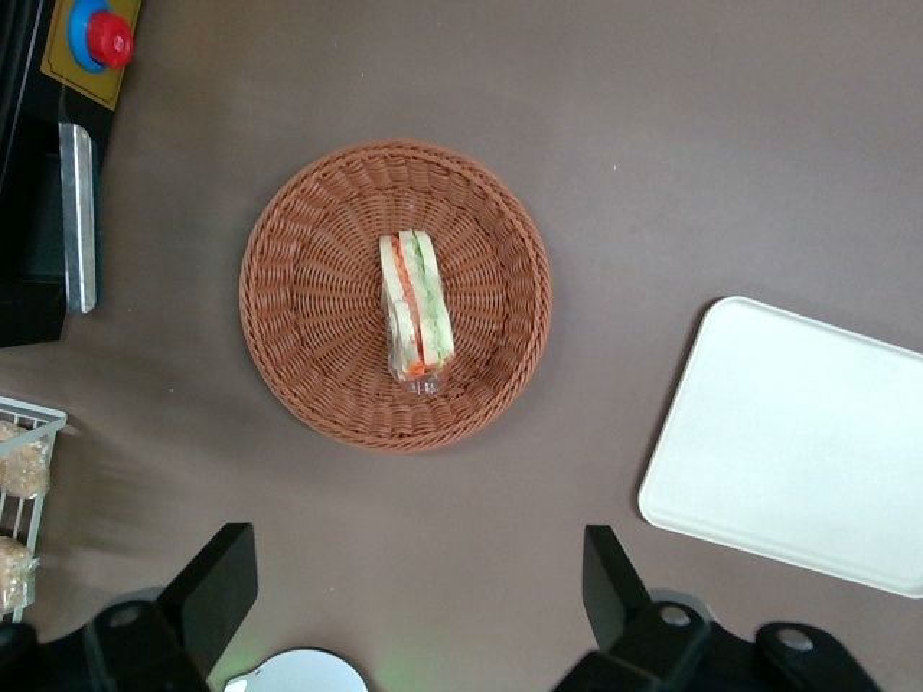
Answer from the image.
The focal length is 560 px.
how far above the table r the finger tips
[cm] The tips are 42.7 cm up.
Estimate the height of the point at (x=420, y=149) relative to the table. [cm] Its height is 4.9 cm.
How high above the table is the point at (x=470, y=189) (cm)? It's 3.9 cm up.
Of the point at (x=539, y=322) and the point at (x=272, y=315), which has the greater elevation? The point at (x=539, y=322) is higher.
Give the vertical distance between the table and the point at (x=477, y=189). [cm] Its height is 4.4 cm.
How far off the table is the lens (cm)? It's 58.1 cm up.
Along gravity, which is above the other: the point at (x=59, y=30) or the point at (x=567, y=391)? It's the point at (x=59, y=30).
